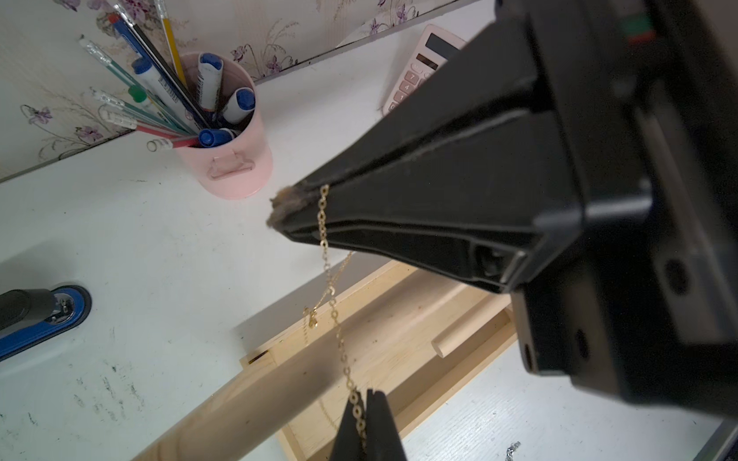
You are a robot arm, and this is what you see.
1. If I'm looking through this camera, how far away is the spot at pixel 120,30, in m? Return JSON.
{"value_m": 0.225}
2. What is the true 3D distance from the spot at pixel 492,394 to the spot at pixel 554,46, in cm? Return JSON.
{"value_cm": 38.8}
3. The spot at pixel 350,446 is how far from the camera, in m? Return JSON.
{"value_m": 0.070}
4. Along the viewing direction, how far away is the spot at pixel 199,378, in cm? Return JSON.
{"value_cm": 30.9}
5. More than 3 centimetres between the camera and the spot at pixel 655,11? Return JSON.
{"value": true}
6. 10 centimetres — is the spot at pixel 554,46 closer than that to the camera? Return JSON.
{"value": true}
